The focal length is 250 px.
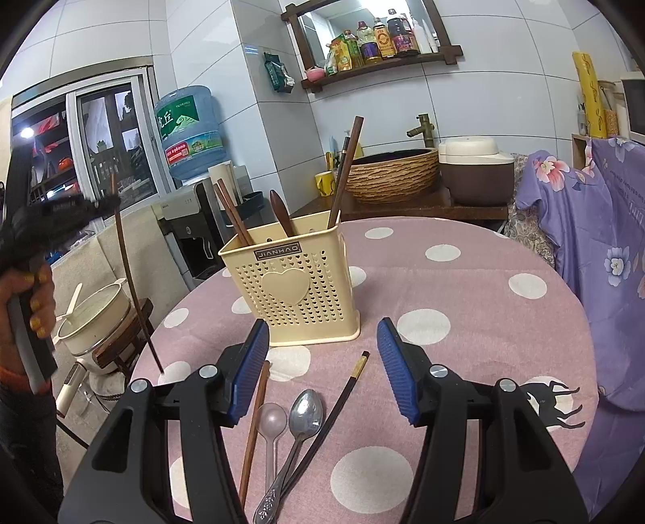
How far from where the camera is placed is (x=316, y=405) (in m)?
0.221

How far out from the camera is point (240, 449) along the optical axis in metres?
0.192

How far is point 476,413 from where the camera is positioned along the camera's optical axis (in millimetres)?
61

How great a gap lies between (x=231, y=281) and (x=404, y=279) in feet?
1.275

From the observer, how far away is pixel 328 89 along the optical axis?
3.307ft

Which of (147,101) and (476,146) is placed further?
(147,101)

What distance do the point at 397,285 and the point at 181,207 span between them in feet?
2.786

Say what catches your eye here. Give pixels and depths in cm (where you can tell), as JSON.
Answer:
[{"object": "pink dotted tablecloth", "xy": [484, 323], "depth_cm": 26.2}, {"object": "clear plastic spoon", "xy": [272, 418]}, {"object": "metal spoon", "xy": [306, 410], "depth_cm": 21.5}, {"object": "water bottle", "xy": [189, 128]}]

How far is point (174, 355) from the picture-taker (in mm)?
355

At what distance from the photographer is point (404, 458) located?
15.6 cm

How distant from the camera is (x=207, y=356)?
33.9cm

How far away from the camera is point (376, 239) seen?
22.38 inches

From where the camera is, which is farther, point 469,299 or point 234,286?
point 234,286

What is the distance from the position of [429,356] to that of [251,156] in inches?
37.93

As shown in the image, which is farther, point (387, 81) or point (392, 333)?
point (387, 81)

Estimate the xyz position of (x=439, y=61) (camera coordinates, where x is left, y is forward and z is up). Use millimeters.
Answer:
(-498, 716, 852)

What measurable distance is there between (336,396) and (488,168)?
619 mm

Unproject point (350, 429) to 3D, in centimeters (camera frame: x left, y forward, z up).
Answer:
(-2.6, 19.7, -16.3)
